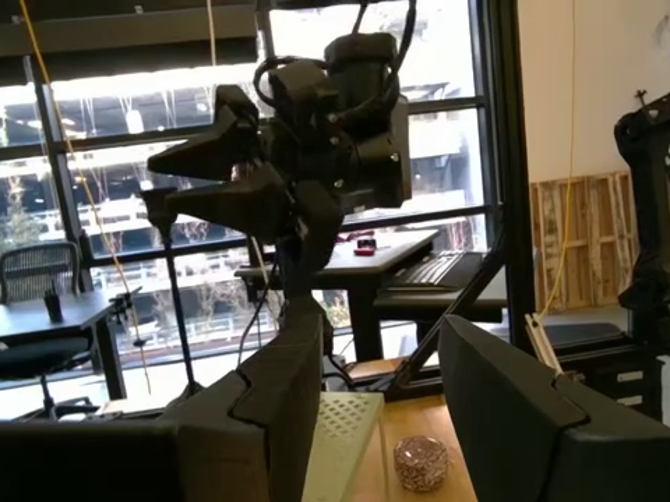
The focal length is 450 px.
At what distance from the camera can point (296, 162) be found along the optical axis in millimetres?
353

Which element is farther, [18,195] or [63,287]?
[18,195]

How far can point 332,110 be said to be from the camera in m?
0.33

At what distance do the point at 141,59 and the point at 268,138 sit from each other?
325.5 centimetres

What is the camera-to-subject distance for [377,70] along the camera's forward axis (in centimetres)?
38.5

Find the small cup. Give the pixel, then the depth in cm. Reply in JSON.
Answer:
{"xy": [53, 306], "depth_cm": 198.2}

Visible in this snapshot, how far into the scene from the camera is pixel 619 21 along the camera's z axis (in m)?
3.24

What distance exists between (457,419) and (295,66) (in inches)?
12.59

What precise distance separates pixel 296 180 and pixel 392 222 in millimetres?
3155

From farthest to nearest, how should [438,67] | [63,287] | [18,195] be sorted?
[438,67]
[18,195]
[63,287]

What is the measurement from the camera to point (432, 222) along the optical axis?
363.2 centimetres

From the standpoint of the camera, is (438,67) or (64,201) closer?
(64,201)

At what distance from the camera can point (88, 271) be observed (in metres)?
3.25

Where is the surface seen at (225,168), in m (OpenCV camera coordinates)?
(-0.090, -0.068, 0.371)

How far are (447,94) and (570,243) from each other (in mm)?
1507

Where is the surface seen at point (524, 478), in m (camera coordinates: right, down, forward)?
(0.028, 0.034, 0.066)

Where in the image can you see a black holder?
[173,307]

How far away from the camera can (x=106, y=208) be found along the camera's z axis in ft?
10.60

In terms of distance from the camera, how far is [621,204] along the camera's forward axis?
340.6 centimetres
